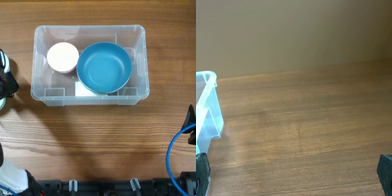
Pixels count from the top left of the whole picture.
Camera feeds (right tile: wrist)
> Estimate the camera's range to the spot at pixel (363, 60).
27.7 in
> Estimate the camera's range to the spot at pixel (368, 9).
23.1 in
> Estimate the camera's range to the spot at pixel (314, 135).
16.3 in
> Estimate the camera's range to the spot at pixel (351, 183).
12.5 in
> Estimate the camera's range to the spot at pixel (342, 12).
22.9 in
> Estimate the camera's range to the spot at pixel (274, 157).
14.6 in
